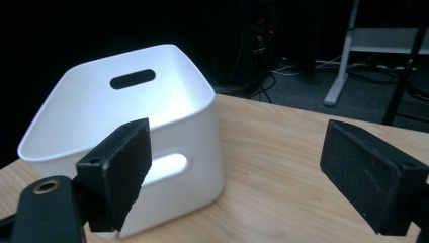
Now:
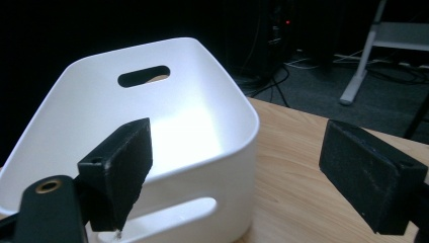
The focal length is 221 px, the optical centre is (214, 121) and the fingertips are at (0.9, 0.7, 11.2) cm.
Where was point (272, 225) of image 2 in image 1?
[242, 191]
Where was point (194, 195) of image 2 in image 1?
[167, 151]
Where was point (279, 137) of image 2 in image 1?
[252, 125]
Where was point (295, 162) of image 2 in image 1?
[265, 144]
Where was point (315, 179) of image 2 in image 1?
[281, 156]
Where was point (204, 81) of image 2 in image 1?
[184, 80]
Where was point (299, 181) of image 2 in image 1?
[268, 158]
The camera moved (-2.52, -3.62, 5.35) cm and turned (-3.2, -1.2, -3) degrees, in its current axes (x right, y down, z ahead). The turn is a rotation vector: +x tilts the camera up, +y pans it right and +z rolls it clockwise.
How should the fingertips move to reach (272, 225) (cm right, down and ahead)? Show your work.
Same point in image 1: (242, 191)
Lens distortion: small
Corrected for the turn = (242, 191) rotated by (3.2, 1.2, 3) degrees = (243, 179)
Shift in y = 179 - 225 = -46 px
Pixels from centre = 179 - 121 = 58 px
Depth = (focal length * move down - pixels from centre * move ahead) / shift = (221 * (-3.62) - 58 * 5.35) / (-46) = (-800.02 - 310.3) / (-46) = -1110.32 / (-46) = 24.1 cm
Right of the camera: about 6.4 cm
Down from the camera: about 11.5 cm
From the fingertips = (right, down, depth) - fingertips = (6.4, 11.5, 24.1) - (0.9, 0.7, 11.2) = (5.5, 10.8, 12.9) cm
Between the fingers? no
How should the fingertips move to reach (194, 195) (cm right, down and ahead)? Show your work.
Same point in image 1: (167, 151)
Lens distortion: small
Corrected for the turn = (167, 151) rotated by (3.2, 1.2, 3) degrees = (171, 136)
Shift in y = 136 - 195 = -59 px
Pixels from centre = 136 - 121 = 15 px
Depth = (focal length * move down - pixels from centre * move ahead) / shift = (221 * (-3.62) - 15 * 5.35) / (-59) = (-800.02 - 80.25) / (-59) = -880.27 / (-59) = 14.9 cm
Right of the camera = (x - centre x) * depth / focal length = (194 - 214) * 14.9 / 221 = -1.3 cm
Down from the camera = (y - centre y) * depth / focal length = (195 - 121) * 14.9 / 221 = 5.0 cm
From the fingertips = (right, down, depth) - fingertips = (-1.3, 5.0, 14.9) - (0.9, 0.7, 11.2) = (-2.2, 4.3, 3.7) cm
Between the fingers? no
